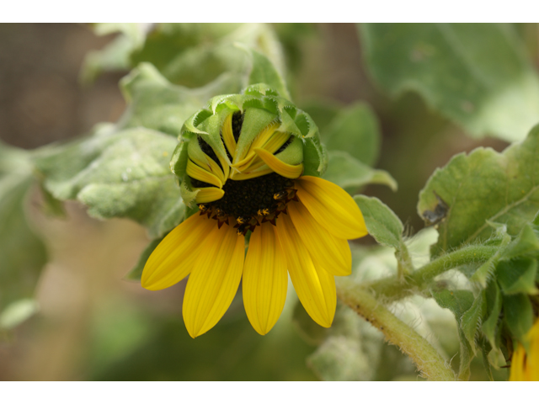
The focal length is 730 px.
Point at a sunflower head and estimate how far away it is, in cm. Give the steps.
Position in the image: (252, 200)
Edge pixels: (257, 84), (257, 332)
Apparent span = 332 - 84 = 248 px
Actual span ≈ 6.5 cm
Distance = focal length * actual span / apparent span = 730 * 6.5 / 248 = 19.1 cm
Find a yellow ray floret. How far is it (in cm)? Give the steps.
Position in the image: (264, 279)
Edge pixels: (263, 334), (265, 222)
Apparent span = sqrt((265 - 263)^2 + (334 - 222)^2) = 112 px
Actual span ≈ 3.0 cm
Distance = focal length * actual span / apparent span = 730 * 3.0 / 112 = 19.6 cm
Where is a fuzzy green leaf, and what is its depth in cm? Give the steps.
Position in the image: (118, 176)
Edge pixels: (39, 157), (178, 193)
Apparent span = sqrt((178 - 39)^2 + (193 - 157)^2) = 144 px
Actual span ≈ 4.5 cm
Distance = focal length * actual span / apparent span = 730 * 4.5 / 144 = 22.8 cm
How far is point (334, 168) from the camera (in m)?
0.238
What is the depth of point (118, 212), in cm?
22.1
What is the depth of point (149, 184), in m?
0.226
